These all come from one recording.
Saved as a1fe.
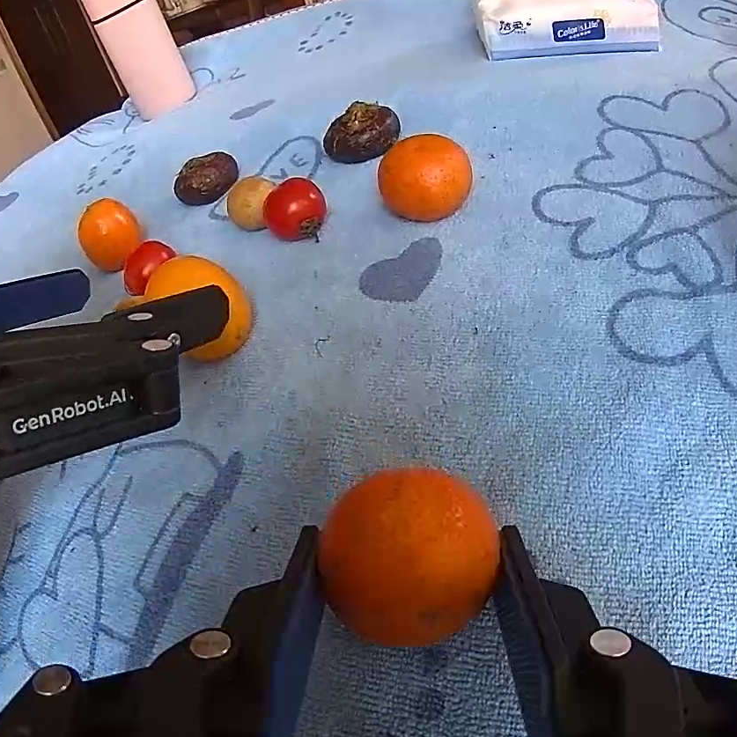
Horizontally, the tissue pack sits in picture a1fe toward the right.
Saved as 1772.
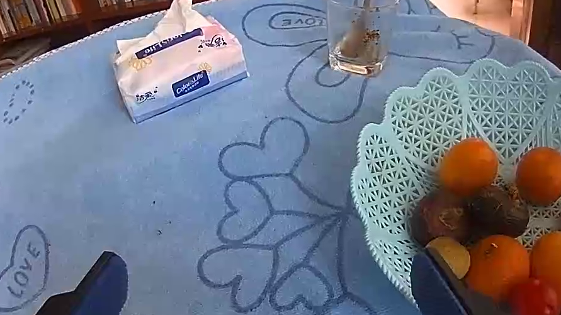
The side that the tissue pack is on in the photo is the left.
